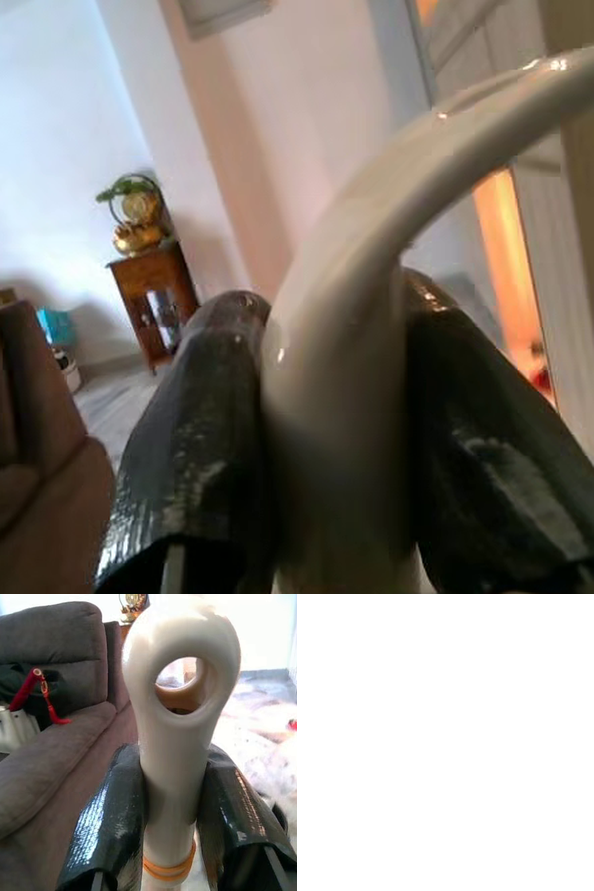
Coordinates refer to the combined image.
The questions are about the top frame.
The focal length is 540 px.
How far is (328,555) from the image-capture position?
2.76 inches

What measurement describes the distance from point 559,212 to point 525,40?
0.943 feet

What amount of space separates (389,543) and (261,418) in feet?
0.08

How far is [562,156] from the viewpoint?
866 mm

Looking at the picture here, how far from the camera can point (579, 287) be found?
935 mm

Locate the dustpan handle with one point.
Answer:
[421,185]

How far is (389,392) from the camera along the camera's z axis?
66mm

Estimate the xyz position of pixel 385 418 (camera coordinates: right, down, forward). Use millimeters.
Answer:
(10, 15, 66)

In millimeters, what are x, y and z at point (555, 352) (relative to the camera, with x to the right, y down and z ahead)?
(568, 122, 1249)

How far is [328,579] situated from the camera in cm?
7.1

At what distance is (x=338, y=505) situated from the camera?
0.07 m

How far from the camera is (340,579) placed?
2.78 inches

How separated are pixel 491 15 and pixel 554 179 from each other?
0.38 meters

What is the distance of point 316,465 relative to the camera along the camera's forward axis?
0.07m
